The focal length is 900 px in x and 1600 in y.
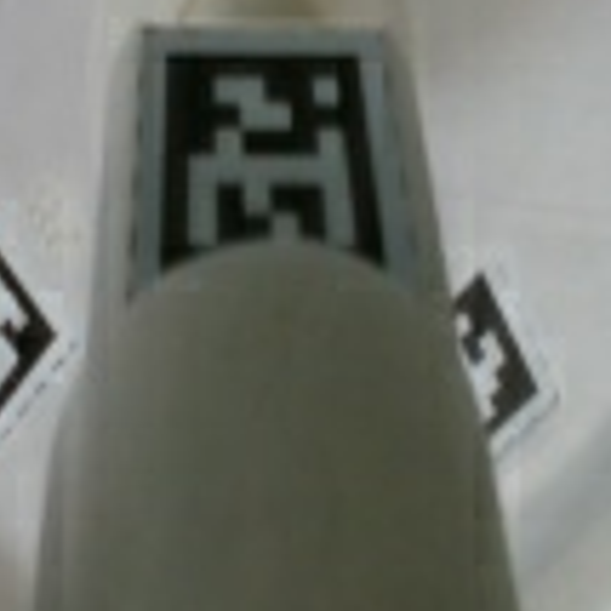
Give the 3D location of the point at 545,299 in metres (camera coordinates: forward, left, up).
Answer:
(0.163, -0.042, 0.001)

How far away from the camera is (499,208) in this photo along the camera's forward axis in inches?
6.15

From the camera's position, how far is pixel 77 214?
14.9 centimetres

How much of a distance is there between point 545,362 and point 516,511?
0.82 inches

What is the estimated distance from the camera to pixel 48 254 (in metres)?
0.151

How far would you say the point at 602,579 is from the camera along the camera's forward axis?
179 millimetres

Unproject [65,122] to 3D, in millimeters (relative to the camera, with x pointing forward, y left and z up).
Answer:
(143, 39, 17)

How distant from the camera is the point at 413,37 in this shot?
144mm

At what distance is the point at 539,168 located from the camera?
15.4 centimetres

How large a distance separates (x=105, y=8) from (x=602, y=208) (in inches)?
3.33

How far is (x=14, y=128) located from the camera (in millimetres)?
143

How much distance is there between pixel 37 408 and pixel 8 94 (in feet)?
0.121

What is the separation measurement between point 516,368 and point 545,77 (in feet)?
0.110

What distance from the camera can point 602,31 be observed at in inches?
5.76

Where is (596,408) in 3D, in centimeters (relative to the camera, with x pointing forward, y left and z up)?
(17.2, -5.3, -1.1)

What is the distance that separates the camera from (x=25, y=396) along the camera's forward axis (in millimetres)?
161

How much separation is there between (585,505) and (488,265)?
3.8 centimetres
